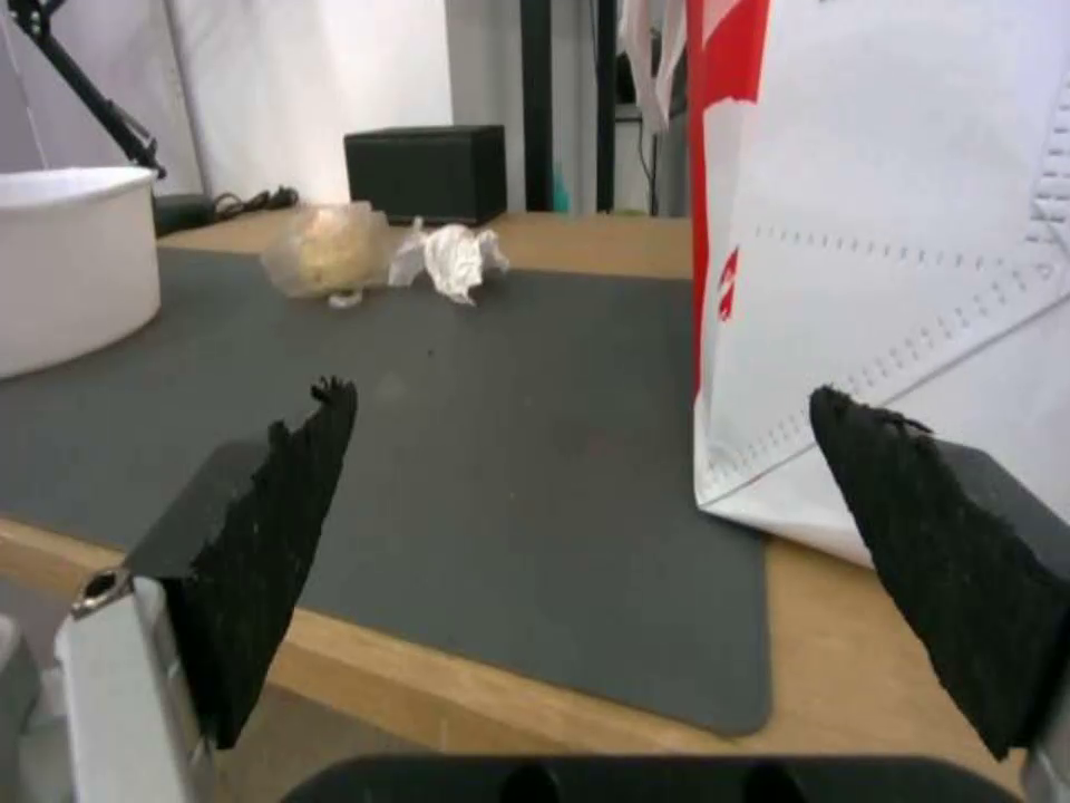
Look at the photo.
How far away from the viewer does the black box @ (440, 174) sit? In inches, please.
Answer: 28.9 in
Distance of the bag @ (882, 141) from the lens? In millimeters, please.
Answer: 177 mm
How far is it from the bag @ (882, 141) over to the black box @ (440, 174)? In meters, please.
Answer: 0.631 m
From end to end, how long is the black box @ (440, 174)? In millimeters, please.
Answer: 224 mm
